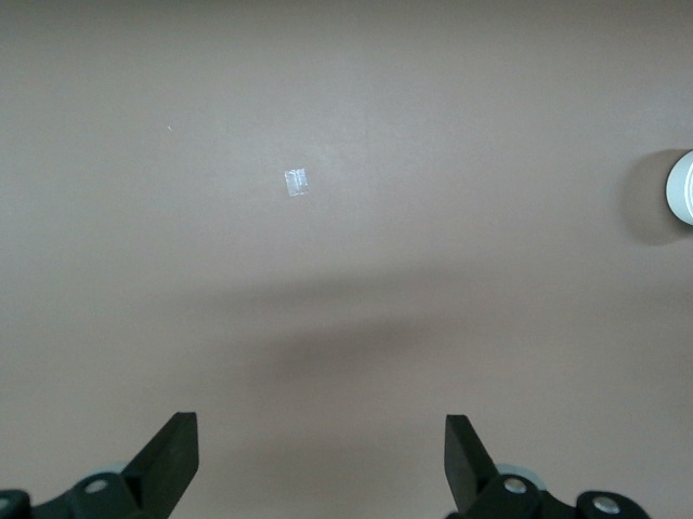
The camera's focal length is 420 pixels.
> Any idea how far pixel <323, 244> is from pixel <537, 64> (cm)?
Estimated: 34.1cm.
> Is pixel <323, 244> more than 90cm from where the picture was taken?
no
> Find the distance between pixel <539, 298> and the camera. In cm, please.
Estimated at 54.1cm.
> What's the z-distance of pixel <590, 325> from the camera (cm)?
That's 54.9cm.
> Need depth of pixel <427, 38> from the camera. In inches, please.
Its depth is about 19.5in.
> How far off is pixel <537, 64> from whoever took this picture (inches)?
The camera is 19.9in from pixel <537, 64>.
